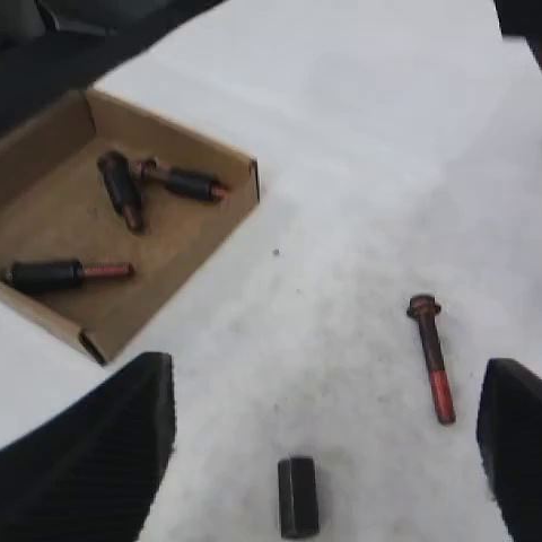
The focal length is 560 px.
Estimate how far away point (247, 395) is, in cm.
29.8
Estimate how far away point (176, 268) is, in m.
0.322
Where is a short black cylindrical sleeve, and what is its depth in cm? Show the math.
Pixel: (297, 512)
Edge pixels: (279, 498), (317, 497)
Size in the image = sqrt((317 - 279)**2 + (498 - 497)**2) = 38 px
Physical size ~ 1.8 cm
Distance from the camera = focal length * physical size / size in the image = 560 * 1.8 / 38 = 26.5 cm
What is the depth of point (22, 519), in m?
0.062
